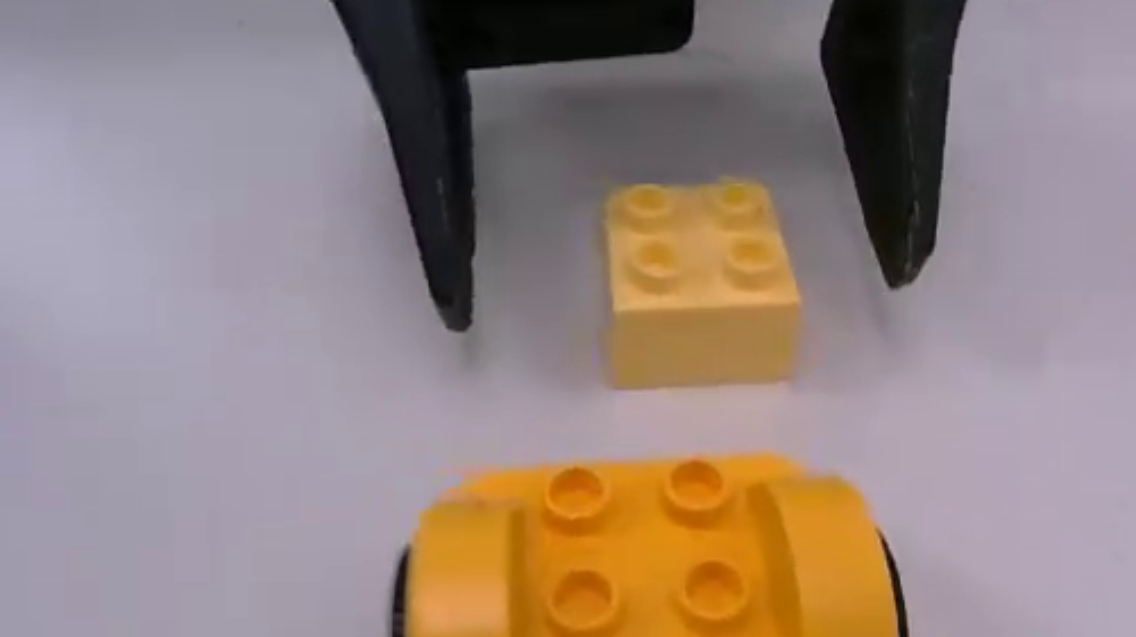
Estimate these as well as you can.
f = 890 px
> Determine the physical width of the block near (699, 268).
3.2 centimetres
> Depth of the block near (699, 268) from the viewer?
15.5 centimetres
